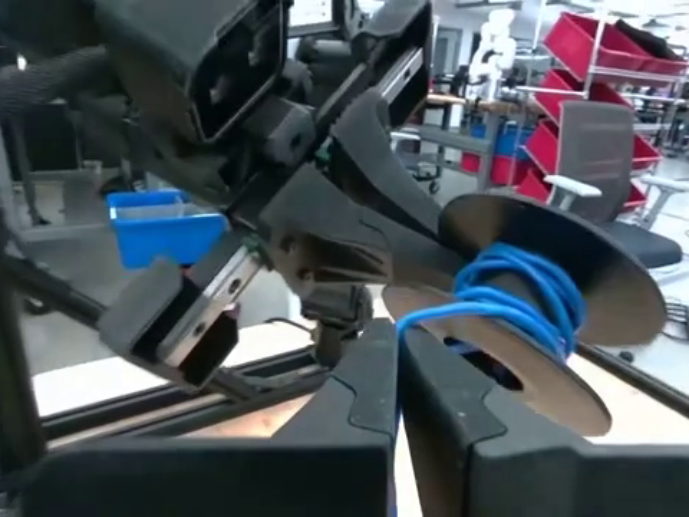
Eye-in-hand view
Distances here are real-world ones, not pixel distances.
The distance from the spot at pixel (480, 84) to the spot at pixel (404, 341) is 3549 mm.
Measured from the camera, the spot at pixel (672, 418) sits behind the spot at pixel (0, 345) by 200 mm.
The depth of the spot at pixel (537, 221) is 123 mm.
